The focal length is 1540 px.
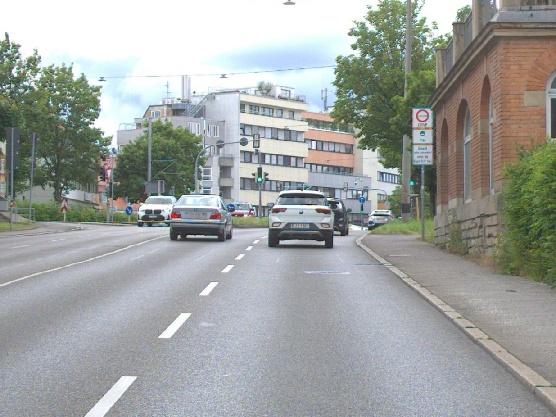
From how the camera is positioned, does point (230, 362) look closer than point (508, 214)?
Yes

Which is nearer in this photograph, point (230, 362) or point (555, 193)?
point (230, 362)

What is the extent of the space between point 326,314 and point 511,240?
28.3 feet

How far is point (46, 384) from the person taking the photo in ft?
38.1

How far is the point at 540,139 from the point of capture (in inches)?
1115

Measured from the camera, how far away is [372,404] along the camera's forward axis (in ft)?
35.7

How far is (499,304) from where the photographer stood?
1950cm

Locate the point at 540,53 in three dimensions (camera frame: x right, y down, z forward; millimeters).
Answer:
(4854, -2847, 28402)

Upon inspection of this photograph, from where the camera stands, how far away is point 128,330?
16.1 metres

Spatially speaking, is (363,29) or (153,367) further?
(363,29)

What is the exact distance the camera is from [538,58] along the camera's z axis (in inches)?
1118

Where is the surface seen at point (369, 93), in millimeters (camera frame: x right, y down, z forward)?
(4685, -5831, 78513)

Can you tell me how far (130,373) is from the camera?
1236cm

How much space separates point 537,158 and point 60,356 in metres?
15.1

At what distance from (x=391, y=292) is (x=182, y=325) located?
6.78 m

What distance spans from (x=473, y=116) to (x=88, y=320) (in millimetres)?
20844

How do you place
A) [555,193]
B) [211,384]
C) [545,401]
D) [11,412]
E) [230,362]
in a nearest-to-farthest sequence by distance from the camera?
[11,412] < [545,401] < [211,384] < [230,362] < [555,193]

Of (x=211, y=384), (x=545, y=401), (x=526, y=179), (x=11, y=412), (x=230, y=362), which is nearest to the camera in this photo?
(x=11, y=412)

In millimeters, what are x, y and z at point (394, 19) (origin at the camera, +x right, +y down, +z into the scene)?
(5798, -9357, 76590)

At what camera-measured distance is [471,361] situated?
538 inches

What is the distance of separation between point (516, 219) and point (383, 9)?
4949cm

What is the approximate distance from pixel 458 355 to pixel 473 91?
877 inches

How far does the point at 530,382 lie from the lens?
1206cm
